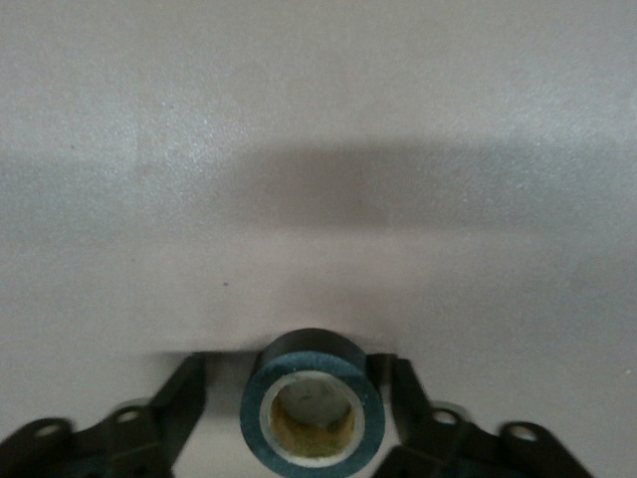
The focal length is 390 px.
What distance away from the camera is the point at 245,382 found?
0.505ft

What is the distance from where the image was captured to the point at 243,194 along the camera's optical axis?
140mm

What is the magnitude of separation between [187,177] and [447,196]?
0.09m

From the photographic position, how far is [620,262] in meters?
0.15

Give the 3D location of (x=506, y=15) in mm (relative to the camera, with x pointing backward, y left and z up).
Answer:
(-130, -63, 77)

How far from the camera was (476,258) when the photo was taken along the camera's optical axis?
14.5 centimetres

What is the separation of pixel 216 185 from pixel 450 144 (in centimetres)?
8.5

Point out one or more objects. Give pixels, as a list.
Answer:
- small black tape ring (312, 411)

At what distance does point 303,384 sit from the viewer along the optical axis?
0.502 feet

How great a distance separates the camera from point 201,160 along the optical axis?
5.41 inches

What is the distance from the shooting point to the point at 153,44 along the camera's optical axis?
0.13 meters

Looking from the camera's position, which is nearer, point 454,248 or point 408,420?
point 408,420

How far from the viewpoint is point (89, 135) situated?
0.14 m

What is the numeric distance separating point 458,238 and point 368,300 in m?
0.04

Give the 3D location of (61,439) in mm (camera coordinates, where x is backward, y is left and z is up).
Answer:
(-99, 67, -51)

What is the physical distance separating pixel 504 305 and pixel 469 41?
97 millimetres
